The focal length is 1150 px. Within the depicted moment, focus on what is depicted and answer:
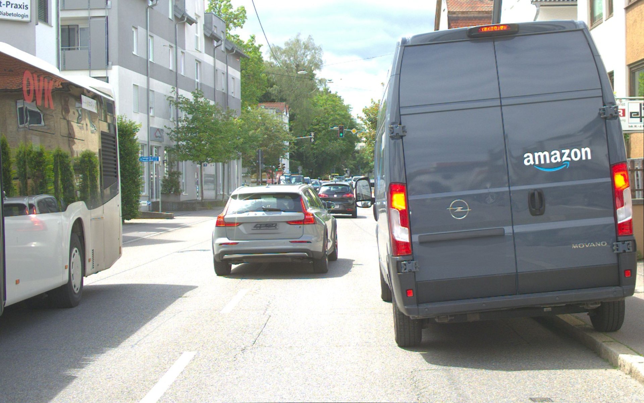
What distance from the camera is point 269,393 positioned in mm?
8205

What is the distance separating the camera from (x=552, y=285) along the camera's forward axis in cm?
943

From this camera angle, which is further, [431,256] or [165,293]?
[165,293]

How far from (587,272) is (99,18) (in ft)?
162

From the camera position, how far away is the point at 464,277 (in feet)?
30.9

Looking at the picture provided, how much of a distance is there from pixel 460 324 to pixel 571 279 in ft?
4.18

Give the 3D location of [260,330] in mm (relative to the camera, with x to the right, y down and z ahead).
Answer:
(-602, 1335, 11623)

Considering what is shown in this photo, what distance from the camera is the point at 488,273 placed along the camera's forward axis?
9410 millimetres

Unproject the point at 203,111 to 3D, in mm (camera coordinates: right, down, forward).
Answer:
(-6369, -4685, 63049)

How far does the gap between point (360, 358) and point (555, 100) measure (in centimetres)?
270

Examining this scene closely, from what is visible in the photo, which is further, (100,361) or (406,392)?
(100,361)

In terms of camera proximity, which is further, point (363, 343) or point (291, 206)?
point (291, 206)

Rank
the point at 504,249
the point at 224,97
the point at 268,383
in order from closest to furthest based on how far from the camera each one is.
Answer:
the point at 268,383
the point at 504,249
the point at 224,97

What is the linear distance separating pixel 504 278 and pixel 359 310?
421 centimetres

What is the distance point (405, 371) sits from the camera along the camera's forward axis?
9032 millimetres

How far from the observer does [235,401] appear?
7905mm

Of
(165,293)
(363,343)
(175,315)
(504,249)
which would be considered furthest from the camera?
(165,293)

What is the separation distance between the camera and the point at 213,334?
452 inches

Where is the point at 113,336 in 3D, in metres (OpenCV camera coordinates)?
(-2.05, 1.36, 11.41)

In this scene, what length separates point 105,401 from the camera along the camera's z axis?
784cm

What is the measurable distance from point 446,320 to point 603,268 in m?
1.36

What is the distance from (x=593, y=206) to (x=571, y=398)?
2.01 m

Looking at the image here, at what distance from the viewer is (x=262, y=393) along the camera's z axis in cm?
828
